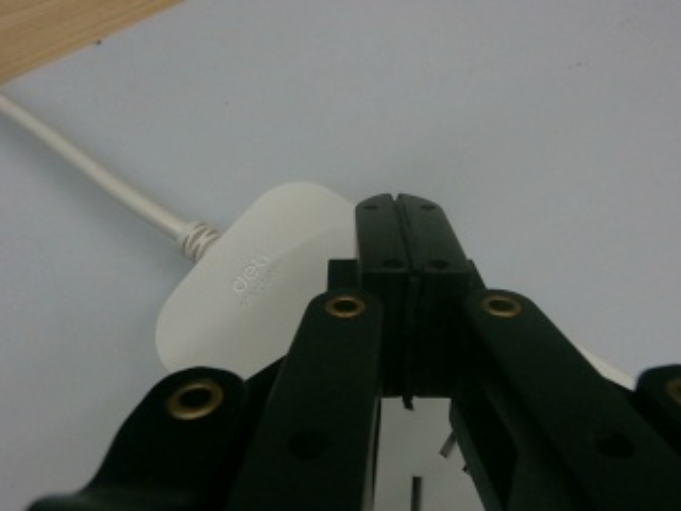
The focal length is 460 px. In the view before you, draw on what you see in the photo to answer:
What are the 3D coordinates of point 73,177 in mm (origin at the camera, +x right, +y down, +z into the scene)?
(-106, -31, 187)

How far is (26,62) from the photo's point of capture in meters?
0.23

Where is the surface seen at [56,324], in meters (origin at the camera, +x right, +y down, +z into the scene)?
(-0.098, 0.024, 0.163)

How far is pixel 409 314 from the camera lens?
83 mm

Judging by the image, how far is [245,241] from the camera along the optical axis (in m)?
0.14

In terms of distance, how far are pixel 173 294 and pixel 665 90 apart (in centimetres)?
20.5

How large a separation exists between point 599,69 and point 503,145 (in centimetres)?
6.0

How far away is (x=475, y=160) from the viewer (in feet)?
0.58

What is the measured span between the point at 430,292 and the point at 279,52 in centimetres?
16.4

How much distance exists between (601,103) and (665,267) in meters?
0.07

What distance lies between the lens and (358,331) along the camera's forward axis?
70 mm

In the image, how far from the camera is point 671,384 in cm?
6.0

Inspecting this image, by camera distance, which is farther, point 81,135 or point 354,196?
point 81,135

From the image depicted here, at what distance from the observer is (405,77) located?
196 millimetres

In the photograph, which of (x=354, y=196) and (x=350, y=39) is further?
(x=350, y=39)

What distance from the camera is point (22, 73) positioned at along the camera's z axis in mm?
229

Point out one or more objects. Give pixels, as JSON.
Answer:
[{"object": "cable", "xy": [50, 137]}]

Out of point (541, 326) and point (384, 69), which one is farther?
point (384, 69)
